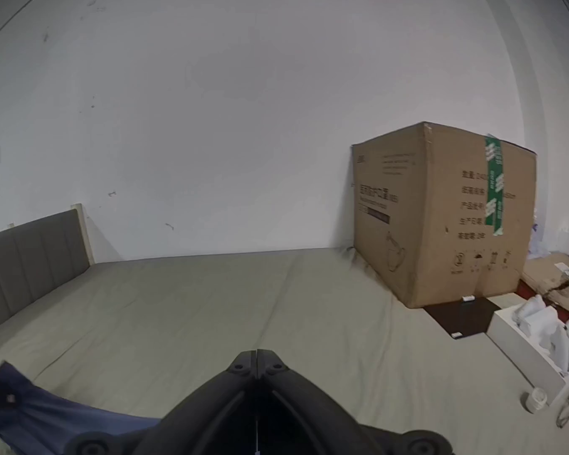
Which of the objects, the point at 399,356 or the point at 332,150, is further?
the point at 332,150

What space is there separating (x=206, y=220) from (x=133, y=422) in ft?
3.195

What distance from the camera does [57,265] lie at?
32.29 inches

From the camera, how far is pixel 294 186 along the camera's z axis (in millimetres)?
1128

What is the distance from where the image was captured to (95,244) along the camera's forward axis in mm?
1125

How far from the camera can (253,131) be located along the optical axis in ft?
3.493

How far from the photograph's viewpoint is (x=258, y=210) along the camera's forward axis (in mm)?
1142

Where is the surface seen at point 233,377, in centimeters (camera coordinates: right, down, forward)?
(-1.9, 5.8, 7.8)

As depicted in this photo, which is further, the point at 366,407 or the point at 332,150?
the point at 332,150

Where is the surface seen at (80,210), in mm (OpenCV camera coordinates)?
(-1181, -139, 1052)

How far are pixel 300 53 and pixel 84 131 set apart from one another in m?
1.250

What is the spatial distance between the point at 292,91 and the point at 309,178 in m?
0.430

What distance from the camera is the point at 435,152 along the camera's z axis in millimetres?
508

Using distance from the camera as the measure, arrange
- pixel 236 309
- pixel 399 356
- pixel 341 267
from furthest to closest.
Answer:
pixel 341 267, pixel 236 309, pixel 399 356

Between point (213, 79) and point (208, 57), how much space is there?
0.135m

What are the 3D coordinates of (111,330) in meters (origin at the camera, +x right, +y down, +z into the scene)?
(-0.478, 0.280, 0.501)

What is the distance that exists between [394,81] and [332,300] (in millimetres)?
1124

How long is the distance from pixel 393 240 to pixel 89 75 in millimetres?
1772

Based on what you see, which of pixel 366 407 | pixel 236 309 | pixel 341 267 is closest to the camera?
pixel 366 407

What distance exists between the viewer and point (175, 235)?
45.07 inches

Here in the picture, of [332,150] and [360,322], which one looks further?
[332,150]

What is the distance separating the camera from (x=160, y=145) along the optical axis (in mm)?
1047

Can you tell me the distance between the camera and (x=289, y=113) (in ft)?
3.457
